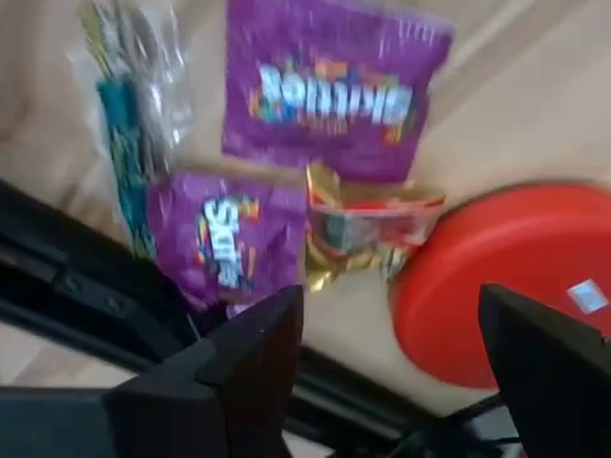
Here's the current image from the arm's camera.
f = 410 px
- Give the pixel coordinates of a gold wrapper. Write 'NOT_FOUND' for anything that's not in the picture.
- (363, 229)
